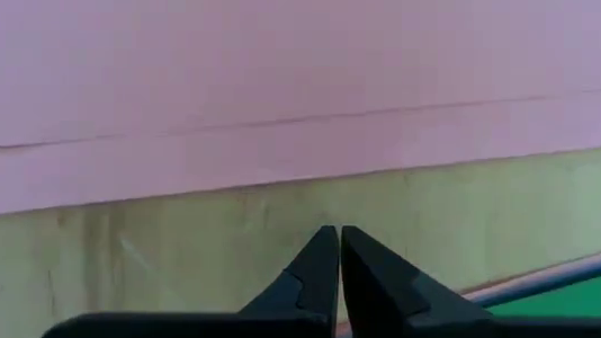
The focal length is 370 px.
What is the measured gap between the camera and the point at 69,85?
0.102 meters

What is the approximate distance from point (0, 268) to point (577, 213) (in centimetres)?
18.2

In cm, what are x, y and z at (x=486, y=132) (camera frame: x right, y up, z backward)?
(6.0, 1.2, -11.8)

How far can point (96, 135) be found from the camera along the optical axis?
0.103m

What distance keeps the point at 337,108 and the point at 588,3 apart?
0.090 metres

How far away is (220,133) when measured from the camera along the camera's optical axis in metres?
0.108

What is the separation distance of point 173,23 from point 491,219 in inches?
4.56

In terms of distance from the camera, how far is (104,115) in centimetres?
10.4

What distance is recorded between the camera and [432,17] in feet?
0.376

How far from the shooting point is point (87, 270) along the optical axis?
4.11 inches

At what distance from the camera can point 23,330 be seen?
103mm

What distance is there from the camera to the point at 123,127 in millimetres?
104

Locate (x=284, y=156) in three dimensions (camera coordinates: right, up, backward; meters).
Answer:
(-0.005, 0.004, -0.110)

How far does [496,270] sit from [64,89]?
145 mm

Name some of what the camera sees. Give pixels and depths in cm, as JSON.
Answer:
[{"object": "bare wood strip", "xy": [215, 248], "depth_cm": 10.9}, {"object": "pink sheet", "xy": [271, 67], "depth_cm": 10.9}]
